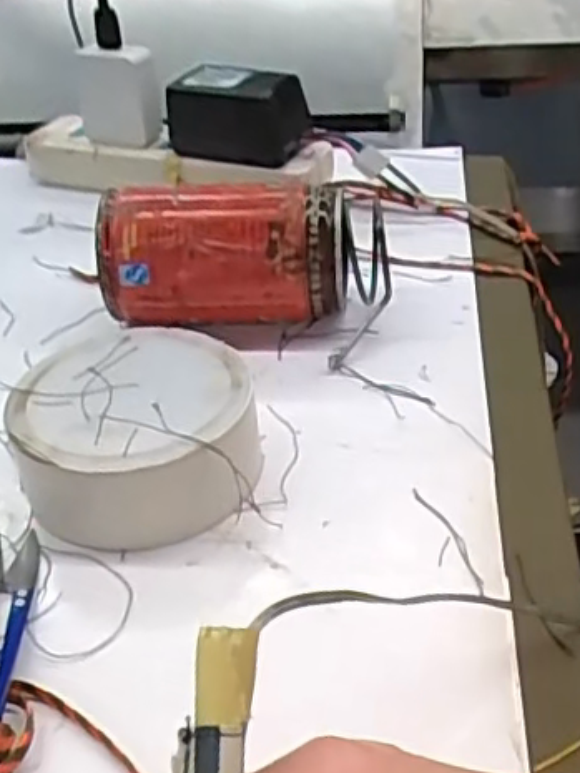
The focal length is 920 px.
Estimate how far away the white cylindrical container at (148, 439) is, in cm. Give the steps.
Edge pixels: (6, 439), (260, 439)
Physical size ≈ 9.8 cm
Size in pixels = 260 - 6 = 254 px
Distance from the camera = focal length · physical size / size in pixels = 920 · 9.8 / 254 = 35.5 cm
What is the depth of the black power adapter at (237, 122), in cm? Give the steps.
Edge pixels: (165, 105), (311, 125)
Physical size ≈ 8.7 cm
Size in pixels = √((311 - 165)² + (125 - 105)²) = 147 px
Distance from the camera = focal length · physical size / size in pixels = 920 · 8.7 / 147 = 54.4 cm
